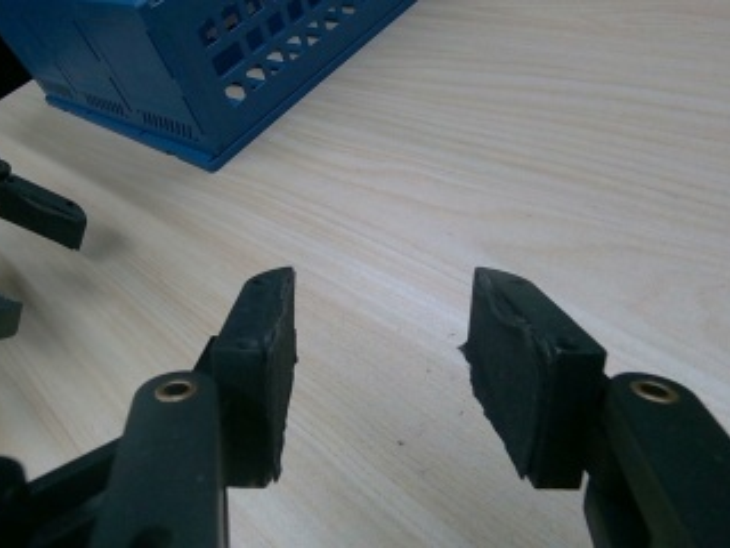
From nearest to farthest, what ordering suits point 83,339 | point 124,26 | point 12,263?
point 83,339, point 124,26, point 12,263

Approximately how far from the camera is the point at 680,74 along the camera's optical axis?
249 mm

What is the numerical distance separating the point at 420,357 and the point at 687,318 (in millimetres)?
88

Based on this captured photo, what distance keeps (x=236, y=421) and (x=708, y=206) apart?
19.9cm

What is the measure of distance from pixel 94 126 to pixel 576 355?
1.296 ft

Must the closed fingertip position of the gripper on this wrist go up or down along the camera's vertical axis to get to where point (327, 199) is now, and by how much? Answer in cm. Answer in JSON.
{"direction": "up", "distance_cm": 4.4}

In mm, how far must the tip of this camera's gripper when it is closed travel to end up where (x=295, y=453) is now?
81

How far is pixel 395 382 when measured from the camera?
0.18 meters

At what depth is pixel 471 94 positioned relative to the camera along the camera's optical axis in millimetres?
279

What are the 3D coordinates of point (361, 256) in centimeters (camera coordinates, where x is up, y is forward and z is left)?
(0.7, 21.8, 0.2)

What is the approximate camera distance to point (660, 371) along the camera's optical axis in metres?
0.16

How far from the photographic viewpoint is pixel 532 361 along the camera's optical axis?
0.07 metres

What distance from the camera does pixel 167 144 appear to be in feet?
1.02

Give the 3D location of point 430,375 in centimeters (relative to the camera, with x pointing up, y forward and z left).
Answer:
(-3.6, 17.5, -2.2)

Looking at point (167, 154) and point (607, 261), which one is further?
point (167, 154)

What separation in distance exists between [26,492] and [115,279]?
210 mm

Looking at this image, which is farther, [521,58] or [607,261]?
[521,58]

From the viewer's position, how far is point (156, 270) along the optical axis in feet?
0.80

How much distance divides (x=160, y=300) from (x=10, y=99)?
1.198 ft

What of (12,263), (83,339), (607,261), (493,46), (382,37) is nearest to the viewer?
(607,261)

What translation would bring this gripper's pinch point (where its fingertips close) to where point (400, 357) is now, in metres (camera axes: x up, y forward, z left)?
(-0.024, 0.069, -0.010)

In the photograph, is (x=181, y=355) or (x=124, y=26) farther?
(x=124, y=26)

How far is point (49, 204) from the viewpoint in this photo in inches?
9.21

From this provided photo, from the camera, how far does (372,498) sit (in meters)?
0.15

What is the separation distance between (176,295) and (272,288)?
15.5 centimetres

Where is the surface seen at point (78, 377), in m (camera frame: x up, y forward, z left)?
(-0.045, 0.209, 0.125)

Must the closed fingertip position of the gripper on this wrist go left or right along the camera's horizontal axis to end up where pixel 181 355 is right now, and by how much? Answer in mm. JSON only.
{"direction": "left", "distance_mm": 80}
